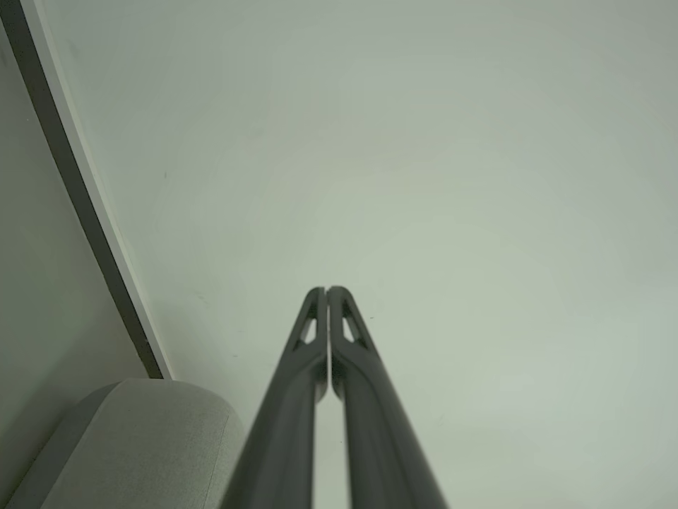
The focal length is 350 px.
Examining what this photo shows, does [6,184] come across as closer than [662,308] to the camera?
Yes

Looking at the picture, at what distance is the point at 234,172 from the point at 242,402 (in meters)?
0.70

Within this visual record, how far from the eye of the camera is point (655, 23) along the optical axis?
51.4cm

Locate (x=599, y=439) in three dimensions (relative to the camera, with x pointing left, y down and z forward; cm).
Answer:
(-85.0, 60.3, 110.8)

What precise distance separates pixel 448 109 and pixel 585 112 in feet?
0.74

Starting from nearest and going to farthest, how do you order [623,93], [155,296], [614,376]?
1. [623,93]
2. [155,296]
3. [614,376]

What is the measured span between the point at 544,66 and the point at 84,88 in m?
0.73

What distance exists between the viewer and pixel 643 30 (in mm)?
519

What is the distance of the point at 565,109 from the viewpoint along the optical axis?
0.58 metres

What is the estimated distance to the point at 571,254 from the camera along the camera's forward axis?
729mm

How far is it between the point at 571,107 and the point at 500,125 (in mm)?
112

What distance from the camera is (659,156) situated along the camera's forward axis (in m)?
0.62

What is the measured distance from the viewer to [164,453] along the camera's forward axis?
0.51 m

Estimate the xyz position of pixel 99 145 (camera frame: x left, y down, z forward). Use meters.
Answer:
(0.426, -0.195, 0.589)

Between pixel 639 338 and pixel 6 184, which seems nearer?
pixel 6 184

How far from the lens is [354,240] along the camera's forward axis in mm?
704

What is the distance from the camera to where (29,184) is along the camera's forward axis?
54.1 cm

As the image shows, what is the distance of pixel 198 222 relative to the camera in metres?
0.67

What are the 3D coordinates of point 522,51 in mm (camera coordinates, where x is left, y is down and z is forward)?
(-276, -305, 533)

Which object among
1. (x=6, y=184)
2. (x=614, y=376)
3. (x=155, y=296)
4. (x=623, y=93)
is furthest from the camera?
(x=614, y=376)

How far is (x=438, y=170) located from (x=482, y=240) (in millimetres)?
183

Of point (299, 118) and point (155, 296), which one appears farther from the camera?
point (155, 296)

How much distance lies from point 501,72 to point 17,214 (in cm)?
80.3
